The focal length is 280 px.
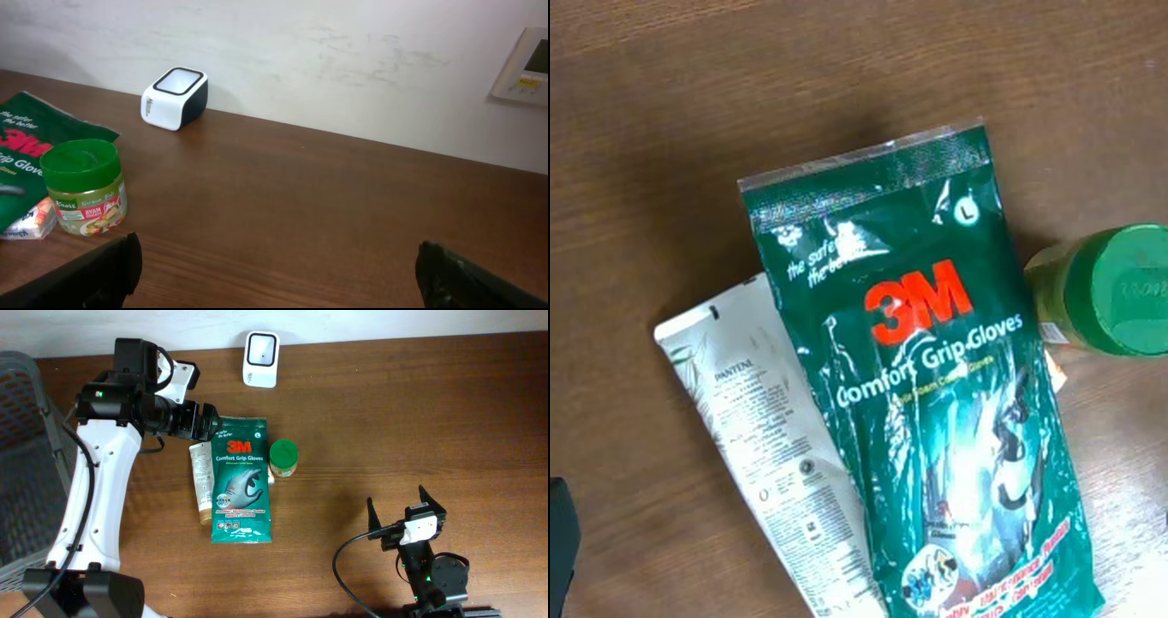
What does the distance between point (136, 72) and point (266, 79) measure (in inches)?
12.11

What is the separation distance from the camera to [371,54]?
54.2cm

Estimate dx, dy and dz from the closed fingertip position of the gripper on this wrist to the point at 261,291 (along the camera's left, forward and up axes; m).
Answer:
(0.009, 0.174, -0.099)

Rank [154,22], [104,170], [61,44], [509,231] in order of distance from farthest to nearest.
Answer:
[61,44], [154,22], [509,231], [104,170]

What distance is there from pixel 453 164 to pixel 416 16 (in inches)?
12.08

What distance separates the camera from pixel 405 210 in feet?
1.37

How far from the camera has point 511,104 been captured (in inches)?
21.46

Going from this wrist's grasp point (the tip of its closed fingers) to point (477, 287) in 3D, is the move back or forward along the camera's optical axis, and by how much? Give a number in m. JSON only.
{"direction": "back", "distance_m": 0.029}

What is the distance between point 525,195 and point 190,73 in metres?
0.68

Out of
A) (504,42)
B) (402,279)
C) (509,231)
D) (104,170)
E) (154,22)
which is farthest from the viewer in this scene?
(154,22)

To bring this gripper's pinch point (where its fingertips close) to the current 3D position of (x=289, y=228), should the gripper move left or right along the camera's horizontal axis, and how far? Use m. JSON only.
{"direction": "right", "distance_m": 0.023}

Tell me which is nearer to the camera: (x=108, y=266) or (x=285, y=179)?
(x=108, y=266)

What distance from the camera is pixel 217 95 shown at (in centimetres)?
63.2

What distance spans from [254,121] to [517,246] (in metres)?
0.49

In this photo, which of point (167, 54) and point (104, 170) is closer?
point (104, 170)

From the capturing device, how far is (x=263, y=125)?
1.993 ft

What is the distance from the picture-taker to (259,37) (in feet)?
1.84

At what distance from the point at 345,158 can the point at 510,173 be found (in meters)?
0.37

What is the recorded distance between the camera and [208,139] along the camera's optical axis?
522 millimetres

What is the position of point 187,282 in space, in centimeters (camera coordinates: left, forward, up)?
(8.1, 26.5, -12.4)

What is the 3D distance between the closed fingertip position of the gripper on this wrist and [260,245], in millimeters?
235

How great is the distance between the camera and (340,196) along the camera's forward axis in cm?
42.4

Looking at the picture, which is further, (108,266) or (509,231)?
(509,231)

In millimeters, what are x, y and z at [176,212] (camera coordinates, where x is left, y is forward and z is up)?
(117, 344, -74)

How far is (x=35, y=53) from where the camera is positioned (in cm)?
65.5

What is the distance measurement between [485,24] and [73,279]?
65.6 centimetres

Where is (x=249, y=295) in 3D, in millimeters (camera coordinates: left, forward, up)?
(21, 262, -135)
